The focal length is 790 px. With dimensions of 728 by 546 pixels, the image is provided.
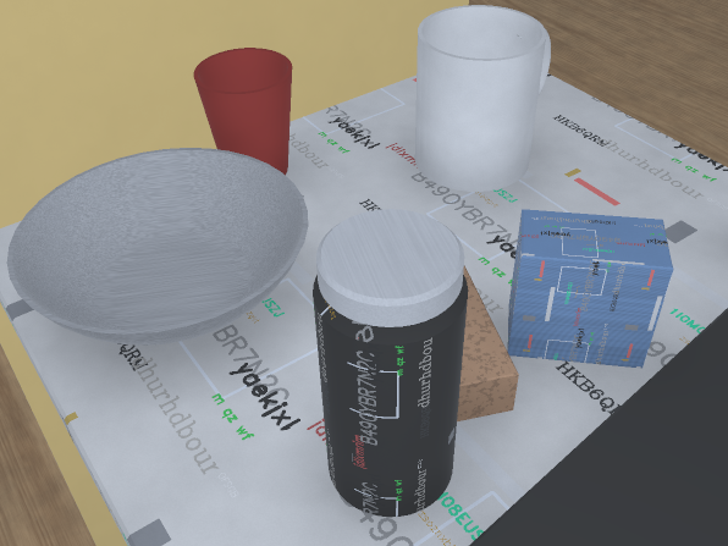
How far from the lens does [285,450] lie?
422 mm

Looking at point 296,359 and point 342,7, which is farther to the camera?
point 342,7

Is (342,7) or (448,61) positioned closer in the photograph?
(448,61)

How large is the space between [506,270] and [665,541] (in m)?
0.208

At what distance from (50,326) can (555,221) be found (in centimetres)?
31.3

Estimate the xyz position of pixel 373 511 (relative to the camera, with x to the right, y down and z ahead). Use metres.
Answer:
(0.004, 0.115, 0.383)

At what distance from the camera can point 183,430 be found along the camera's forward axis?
1.422 ft

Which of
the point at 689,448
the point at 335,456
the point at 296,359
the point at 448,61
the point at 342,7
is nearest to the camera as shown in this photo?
the point at 335,456

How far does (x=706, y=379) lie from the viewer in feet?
1.430

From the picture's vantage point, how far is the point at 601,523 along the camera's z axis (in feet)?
1.222

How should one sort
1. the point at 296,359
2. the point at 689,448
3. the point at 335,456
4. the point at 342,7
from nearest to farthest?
the point at 335,456, the point at 689,448, the point at 296,359, the point at 342,7

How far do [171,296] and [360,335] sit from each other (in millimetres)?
236

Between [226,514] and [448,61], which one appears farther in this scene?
[448,61]

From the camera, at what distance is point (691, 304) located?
0.497 meters

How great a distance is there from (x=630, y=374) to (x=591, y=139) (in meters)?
0.251

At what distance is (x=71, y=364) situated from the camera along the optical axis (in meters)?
0.471

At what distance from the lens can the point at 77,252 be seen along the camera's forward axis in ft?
1.710

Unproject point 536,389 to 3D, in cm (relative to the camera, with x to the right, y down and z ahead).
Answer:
(9.8, 6.6, 44.9)

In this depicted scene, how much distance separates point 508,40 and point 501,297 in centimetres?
21.1

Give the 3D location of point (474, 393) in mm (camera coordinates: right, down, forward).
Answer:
(59, 64, 419)

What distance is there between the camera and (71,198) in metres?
0.528

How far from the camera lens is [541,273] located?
42.1cm

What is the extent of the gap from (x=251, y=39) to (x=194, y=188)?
18.1 cm
